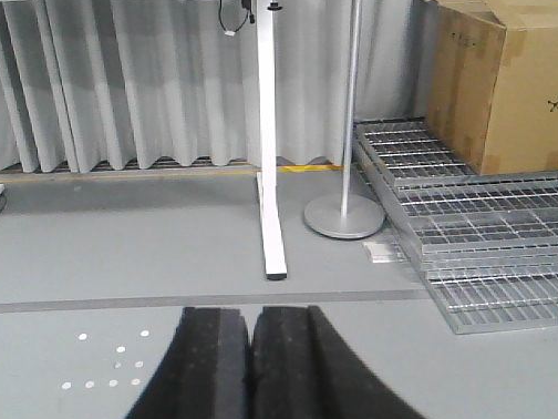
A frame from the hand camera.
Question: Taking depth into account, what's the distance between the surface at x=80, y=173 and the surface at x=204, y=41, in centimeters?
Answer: 73 centimeters

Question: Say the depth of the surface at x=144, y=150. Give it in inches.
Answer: 86 inches

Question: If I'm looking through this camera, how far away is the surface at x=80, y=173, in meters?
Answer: 2.18 meters

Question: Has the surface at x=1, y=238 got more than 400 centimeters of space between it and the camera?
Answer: No

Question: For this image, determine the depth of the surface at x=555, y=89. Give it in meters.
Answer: 1.60 meters

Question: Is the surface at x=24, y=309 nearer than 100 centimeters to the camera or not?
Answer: No

